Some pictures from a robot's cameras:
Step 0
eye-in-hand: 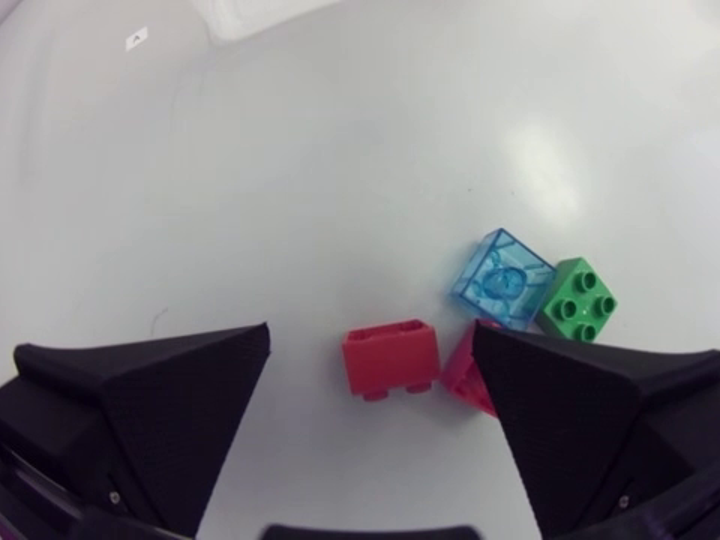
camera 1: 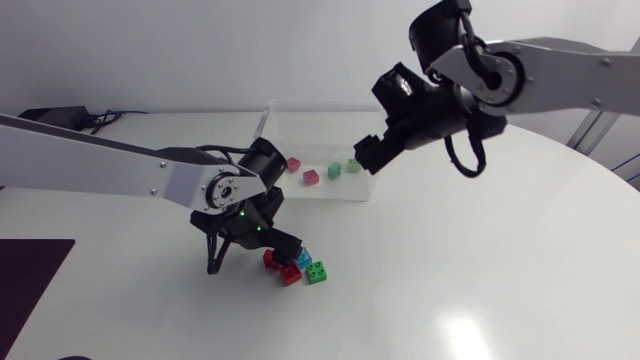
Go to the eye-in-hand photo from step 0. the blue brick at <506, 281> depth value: 123 mm
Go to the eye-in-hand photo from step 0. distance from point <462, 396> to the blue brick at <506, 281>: 47 mm
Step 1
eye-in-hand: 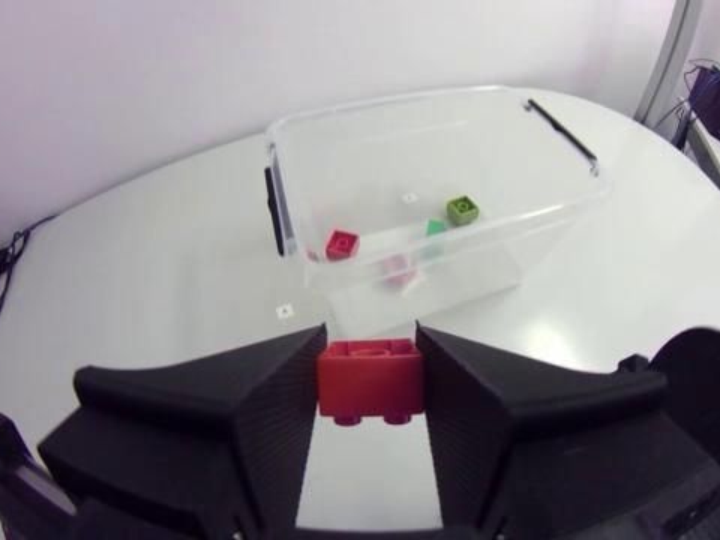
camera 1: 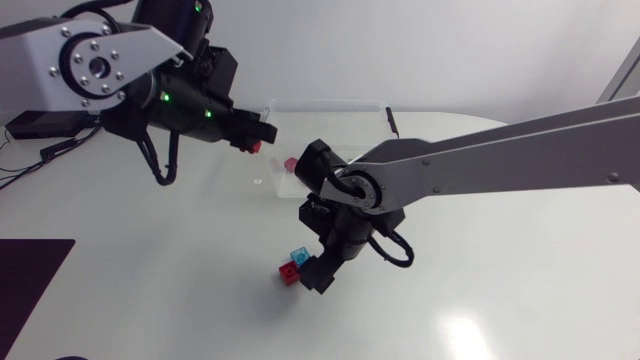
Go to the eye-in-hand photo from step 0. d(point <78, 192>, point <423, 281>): 203 mm
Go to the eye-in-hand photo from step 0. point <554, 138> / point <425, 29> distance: 92 mm
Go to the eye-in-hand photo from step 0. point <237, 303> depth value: 145 mm
